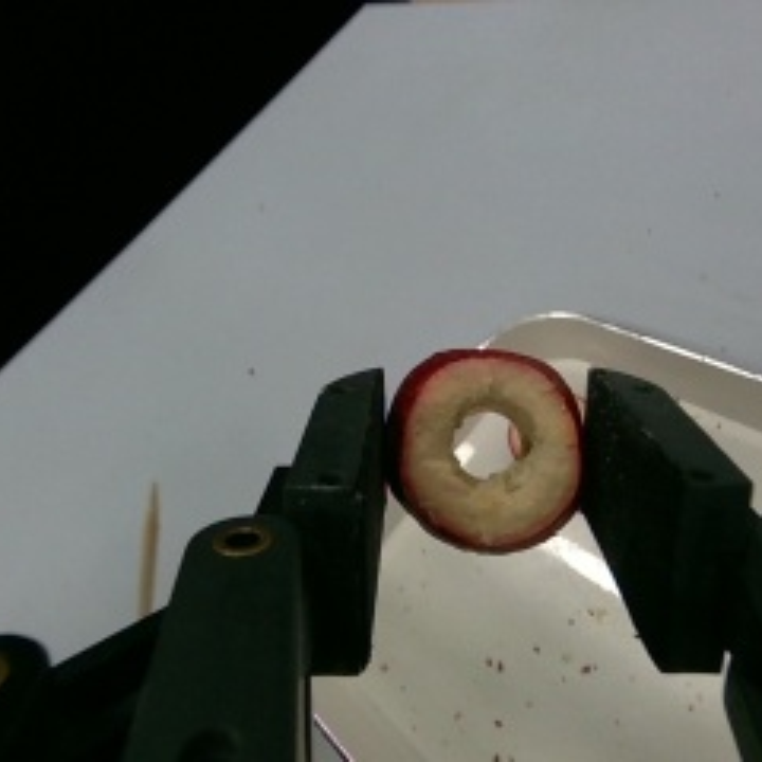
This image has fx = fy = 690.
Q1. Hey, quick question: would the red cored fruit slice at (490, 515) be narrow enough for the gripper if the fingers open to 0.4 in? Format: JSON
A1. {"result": false}

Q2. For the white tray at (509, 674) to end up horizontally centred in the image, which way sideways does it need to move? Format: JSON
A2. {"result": "left"}

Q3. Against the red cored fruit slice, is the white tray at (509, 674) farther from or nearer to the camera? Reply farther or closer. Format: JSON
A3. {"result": "farther"}

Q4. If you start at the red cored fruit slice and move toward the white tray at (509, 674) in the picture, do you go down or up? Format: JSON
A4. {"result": "down"}

